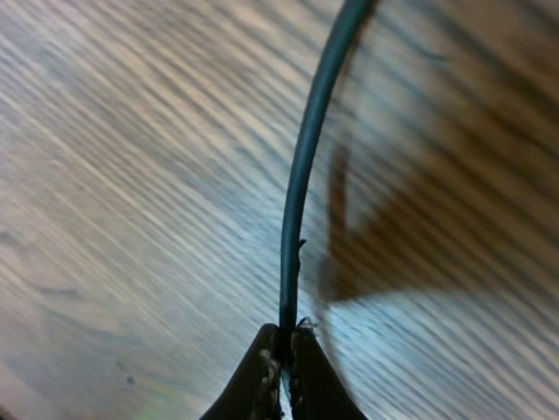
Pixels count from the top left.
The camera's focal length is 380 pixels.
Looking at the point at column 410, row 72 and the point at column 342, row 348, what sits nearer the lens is the point at column 410, row 72.
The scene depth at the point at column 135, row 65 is 9.9 cm.
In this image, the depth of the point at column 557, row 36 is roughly 6.0 cm.
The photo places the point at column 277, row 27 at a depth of 7.9 cm.
